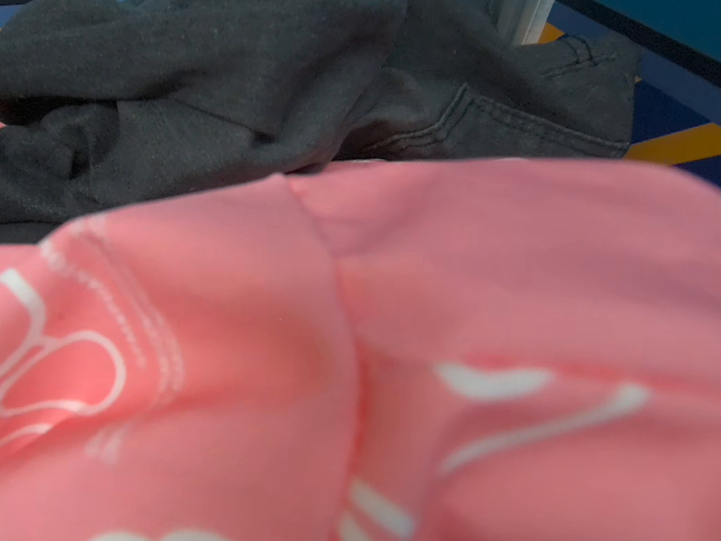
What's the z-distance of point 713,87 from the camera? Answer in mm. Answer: 339 mm
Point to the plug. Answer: I don't see the plug anywhere in the frame.
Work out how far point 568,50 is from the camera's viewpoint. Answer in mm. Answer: 299 mm
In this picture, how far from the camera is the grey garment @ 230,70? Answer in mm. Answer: 151 mm
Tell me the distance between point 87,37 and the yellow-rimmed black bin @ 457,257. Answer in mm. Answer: I can't answer that: there isn't a yellow-rimmed black bin in the photo.
